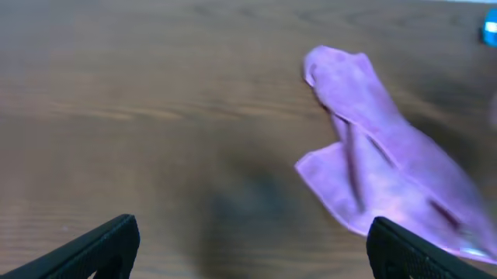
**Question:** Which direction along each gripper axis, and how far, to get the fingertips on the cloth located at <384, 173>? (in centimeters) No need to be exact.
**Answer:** 14 centimeters right, 8 centimeters down, 16 centimeters forward.

